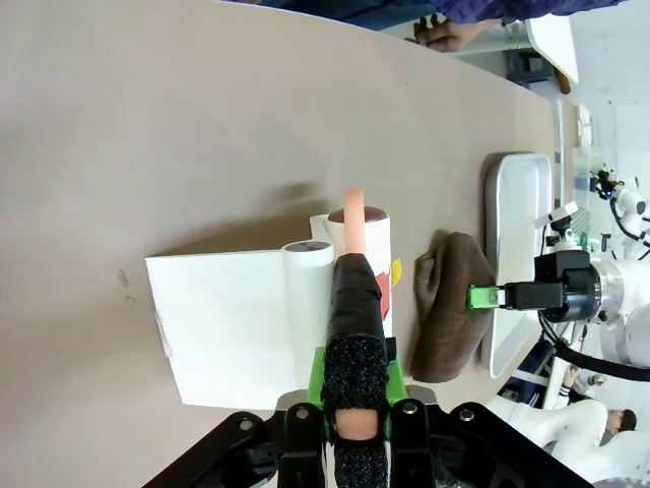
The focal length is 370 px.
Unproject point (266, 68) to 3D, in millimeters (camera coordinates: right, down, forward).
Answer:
(-41, -127, 236)

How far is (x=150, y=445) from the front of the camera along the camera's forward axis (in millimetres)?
213

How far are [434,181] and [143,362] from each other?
33.2 cm

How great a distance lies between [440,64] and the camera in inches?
14.89

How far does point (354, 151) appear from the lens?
0.304m

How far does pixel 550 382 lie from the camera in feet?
6.137

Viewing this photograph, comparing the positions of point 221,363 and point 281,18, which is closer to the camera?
point 221,363

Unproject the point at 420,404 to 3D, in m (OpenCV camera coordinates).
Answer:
(0.029, 0.046, 0.101)

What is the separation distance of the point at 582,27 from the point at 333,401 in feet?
14.136

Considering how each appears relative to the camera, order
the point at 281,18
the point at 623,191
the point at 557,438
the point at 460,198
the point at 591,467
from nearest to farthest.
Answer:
the point at 281,18 < the point at 460,198 < the point at 591,467 < the point at 557,438 < the point at 623,191

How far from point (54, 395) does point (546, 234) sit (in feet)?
1.877

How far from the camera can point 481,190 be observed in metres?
0.476

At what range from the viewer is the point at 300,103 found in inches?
10.23

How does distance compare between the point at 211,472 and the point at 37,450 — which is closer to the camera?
the point at 211,472

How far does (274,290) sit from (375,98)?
21.0 cm

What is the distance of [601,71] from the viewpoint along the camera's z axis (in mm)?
2603

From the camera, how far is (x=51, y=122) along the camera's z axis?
0.496 feet

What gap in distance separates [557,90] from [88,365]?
3921 millimetres

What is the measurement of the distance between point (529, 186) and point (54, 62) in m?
0.717

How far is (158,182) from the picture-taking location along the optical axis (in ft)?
0.660

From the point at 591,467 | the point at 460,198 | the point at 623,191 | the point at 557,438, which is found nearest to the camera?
the point at 460,198

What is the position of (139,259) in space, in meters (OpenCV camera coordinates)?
(-0.109, 0.006, 0.200)

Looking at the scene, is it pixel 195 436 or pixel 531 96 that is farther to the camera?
pixel 531 96
